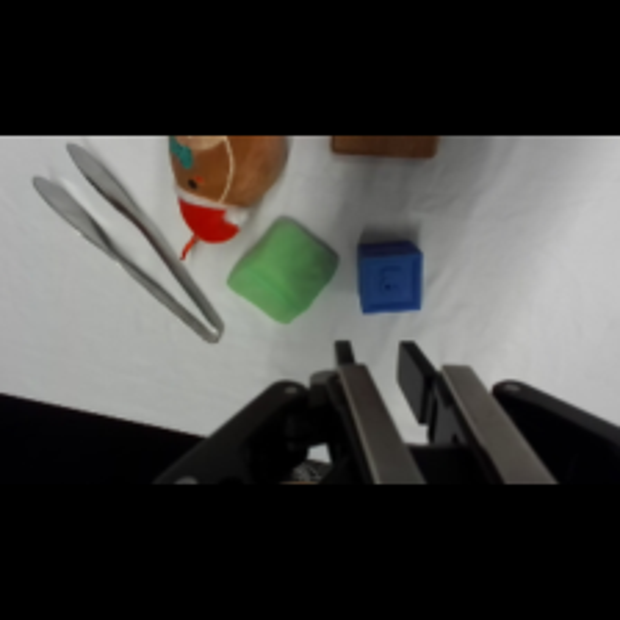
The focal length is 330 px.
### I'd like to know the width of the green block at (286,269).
7.5 centimeters

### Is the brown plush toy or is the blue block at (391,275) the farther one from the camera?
the blue block

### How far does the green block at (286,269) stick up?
5.0 centimeters

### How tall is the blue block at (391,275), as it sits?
5.2 centimeters

